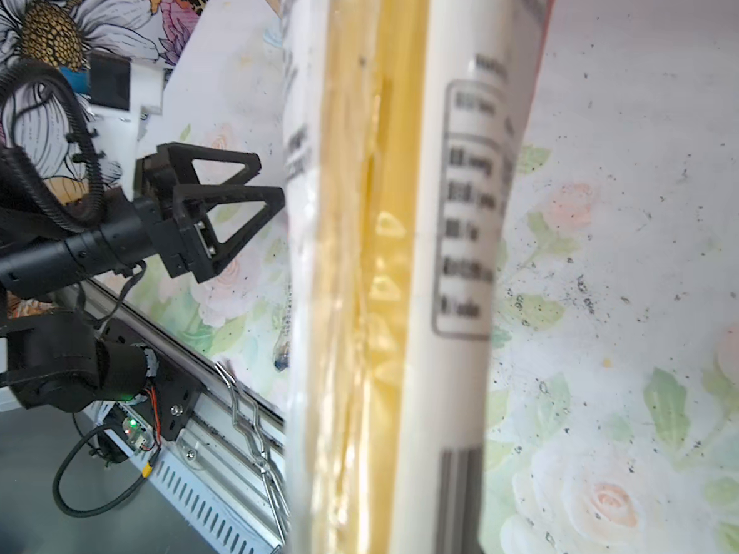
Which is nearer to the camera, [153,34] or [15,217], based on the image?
[15,217]

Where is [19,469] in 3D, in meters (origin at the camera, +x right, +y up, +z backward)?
(-0.483, -0.248, -0.599)

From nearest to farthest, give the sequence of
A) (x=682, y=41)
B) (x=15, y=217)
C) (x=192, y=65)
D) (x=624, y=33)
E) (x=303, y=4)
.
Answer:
(x=303, y=4)
(x=15, y=217)
(x=682, y=41)
(x=624, y=33)
(x=192, y=65)

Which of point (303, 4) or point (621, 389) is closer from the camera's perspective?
point (303, 4)

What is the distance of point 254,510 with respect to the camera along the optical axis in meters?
0.428

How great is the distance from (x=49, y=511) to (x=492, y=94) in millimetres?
720

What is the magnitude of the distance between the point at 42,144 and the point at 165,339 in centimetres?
35.8

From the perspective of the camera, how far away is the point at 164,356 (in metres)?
0.527

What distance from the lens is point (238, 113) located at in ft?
1.940

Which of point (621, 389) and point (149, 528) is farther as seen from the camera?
point (149, 528)

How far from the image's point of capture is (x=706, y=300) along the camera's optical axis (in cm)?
30.8

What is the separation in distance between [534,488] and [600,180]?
24.8cm

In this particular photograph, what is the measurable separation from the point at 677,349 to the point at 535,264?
11.9 cm

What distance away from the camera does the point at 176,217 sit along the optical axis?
30.3cm

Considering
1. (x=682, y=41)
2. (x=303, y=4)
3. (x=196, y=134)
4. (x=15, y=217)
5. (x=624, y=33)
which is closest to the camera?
(x=303, y=4)

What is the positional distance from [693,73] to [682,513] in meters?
0.328

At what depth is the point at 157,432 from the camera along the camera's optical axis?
0.492 m

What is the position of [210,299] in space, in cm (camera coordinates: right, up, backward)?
(-19.6, -2.6, -52.7)

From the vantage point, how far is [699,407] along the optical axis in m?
0.296

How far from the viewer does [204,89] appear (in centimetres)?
63.8

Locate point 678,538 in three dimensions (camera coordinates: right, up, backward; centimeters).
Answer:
(21.2, -16.7, -28.5)

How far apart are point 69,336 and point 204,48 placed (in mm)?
464

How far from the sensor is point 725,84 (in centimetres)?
33.7
